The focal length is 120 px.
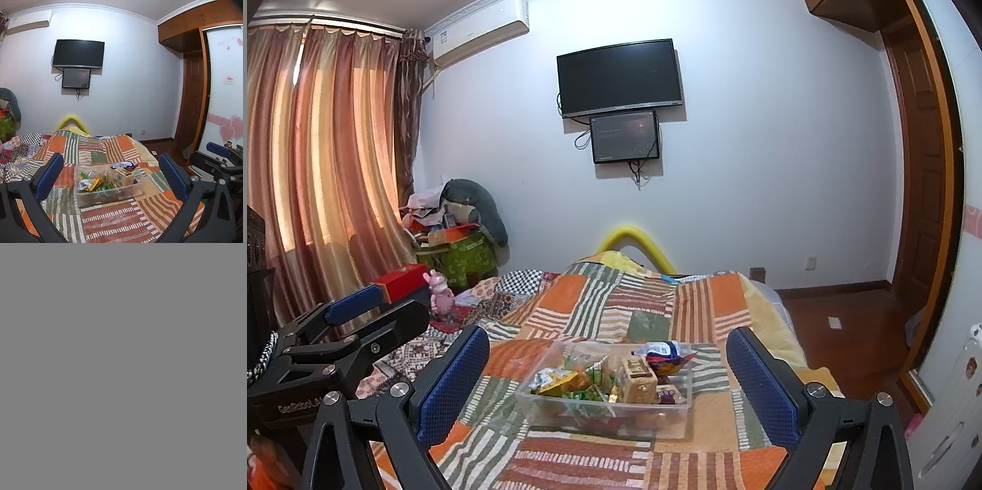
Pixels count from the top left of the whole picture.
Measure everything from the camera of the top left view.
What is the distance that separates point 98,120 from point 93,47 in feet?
3.73

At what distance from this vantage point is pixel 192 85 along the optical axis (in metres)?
1.90

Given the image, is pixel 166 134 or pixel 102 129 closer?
pixel 102 129

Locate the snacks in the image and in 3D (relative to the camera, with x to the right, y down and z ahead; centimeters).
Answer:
(93,184), at (-8.9, 20.5, 32.5)

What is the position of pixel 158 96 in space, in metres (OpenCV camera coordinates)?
(0.704, -0.469, 2.068)

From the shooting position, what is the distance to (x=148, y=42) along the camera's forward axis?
171.0 cm

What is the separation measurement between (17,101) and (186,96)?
3.07m

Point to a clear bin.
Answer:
(112, 191)

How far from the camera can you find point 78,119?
1.63 m

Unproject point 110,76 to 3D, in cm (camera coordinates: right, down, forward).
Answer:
(-15.9, -68.3, 165.7)

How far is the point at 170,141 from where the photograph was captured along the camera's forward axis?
8.092 ft

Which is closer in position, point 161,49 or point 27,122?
point 27,122

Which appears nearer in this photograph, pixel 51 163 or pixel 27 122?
pixel 51 163

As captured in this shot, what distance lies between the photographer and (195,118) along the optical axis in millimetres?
1866

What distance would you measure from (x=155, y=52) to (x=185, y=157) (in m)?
1.93

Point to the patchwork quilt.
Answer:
(111, 220)

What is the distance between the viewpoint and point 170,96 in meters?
2.19

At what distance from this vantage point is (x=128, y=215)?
0.902 ft

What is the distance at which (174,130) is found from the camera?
2.44 m

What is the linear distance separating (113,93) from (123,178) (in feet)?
5.00
